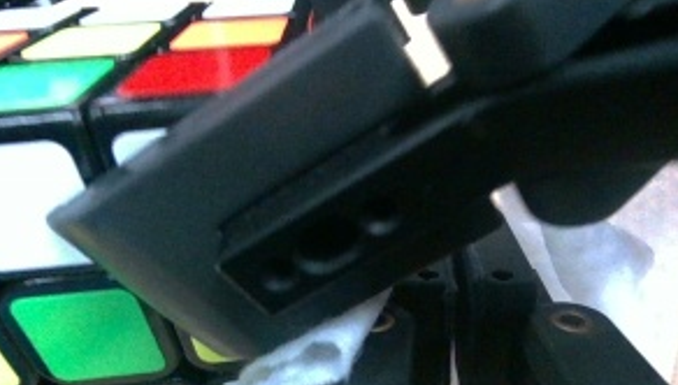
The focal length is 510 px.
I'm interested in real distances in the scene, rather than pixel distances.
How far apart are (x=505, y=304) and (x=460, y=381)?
0.064ft

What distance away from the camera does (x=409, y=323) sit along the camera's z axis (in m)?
0.079

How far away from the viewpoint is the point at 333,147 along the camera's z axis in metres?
0.037

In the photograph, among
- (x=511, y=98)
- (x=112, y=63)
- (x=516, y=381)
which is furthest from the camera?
(x=516, y=381)

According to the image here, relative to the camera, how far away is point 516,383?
82 millimetres

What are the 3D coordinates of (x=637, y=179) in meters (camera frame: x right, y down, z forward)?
(0.021, -0.001, 0.033)

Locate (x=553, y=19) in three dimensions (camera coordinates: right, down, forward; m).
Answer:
(0.012, -0.010, 0.028)

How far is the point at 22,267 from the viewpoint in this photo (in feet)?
0.165

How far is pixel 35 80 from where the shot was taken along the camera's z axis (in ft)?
0.170

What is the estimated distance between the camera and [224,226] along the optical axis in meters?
0.041

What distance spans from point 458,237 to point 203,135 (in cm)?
2.1

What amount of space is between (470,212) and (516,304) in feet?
0.155

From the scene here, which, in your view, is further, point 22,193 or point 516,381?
point 516,381

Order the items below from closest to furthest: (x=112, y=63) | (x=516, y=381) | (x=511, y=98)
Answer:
(x=511, y=98), (x=112, y=63), (x=516, y=381)

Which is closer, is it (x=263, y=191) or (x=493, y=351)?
(x=263, y=191)

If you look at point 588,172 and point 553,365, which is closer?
point 588,172

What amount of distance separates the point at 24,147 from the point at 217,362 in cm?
3.5

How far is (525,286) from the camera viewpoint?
7.9 centimetres

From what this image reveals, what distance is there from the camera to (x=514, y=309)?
0.079 meters

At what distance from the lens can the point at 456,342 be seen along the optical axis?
92 mm

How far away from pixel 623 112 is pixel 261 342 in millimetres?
37

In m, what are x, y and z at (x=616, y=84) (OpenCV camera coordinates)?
(0.015, -0.006, 0.026)
